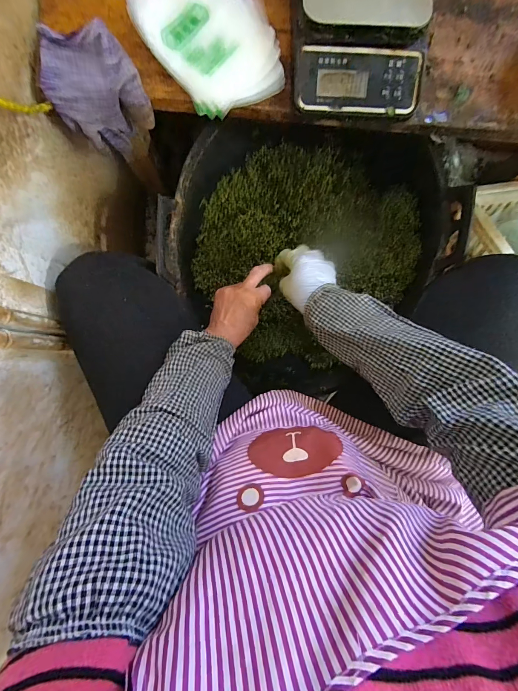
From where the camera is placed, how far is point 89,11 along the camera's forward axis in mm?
376

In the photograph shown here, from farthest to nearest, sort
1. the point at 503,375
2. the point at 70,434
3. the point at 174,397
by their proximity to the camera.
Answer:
the point at 70,434 → the point at 174,397 → the point at 503,375

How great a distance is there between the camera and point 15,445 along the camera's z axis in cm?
36.4

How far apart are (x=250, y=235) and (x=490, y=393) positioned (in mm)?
445

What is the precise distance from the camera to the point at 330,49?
0.35 meters

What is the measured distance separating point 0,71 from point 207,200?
0.30 meters

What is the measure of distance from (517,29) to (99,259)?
61.8cm

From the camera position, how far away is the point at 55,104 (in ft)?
1.22

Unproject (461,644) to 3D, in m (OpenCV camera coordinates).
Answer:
(0.097, 0.143, 0.149)

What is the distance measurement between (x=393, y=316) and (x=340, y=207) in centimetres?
31.1

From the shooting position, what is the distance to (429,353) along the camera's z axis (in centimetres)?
30.3

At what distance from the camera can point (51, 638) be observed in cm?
16.5

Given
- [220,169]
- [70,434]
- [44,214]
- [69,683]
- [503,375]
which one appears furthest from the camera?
[220,169]

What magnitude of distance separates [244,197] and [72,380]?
44.7 cm

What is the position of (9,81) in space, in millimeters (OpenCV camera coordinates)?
(-274, -290, 340)

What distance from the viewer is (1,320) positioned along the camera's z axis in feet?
1.04

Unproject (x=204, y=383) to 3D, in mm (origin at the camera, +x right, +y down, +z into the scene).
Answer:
(-63, 44, 358)

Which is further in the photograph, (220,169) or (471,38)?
(220,169)

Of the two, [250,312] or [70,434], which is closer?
[250,312]

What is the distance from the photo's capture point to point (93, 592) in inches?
6.89

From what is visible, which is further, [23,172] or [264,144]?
[264,144]

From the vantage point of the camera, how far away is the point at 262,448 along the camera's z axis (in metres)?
0.34

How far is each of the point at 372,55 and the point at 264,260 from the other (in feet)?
1.03
